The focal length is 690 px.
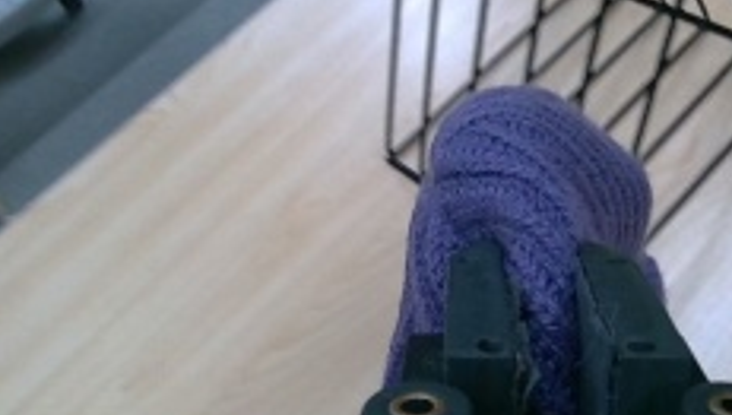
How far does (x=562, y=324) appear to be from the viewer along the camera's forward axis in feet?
0.303

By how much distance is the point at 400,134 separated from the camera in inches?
18.49

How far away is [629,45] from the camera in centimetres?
41.9

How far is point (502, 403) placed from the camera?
7.6 centimetres

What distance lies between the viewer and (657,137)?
36.8 centimetres

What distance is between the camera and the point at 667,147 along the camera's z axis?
0.364 meters

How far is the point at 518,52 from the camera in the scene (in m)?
0.465

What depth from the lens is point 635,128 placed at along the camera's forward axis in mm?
386
